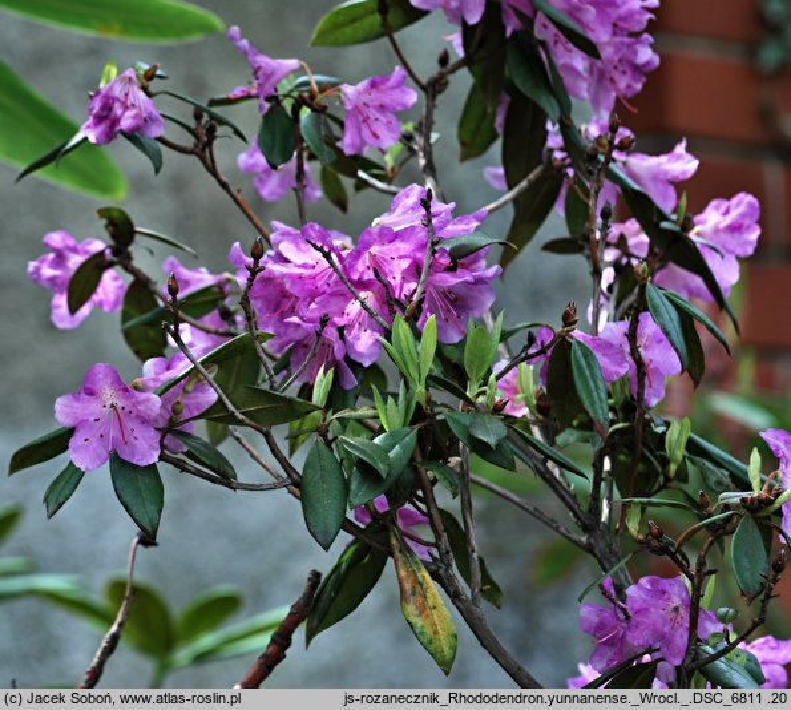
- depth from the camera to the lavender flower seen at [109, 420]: 56.5 cm
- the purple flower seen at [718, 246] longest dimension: 4.9 cm
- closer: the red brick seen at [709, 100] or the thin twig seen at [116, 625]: the thin twig
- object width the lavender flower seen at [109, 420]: 3.7 cm
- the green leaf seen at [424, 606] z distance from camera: 55.9 cm
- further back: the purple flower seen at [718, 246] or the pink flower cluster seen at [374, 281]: the purple flower
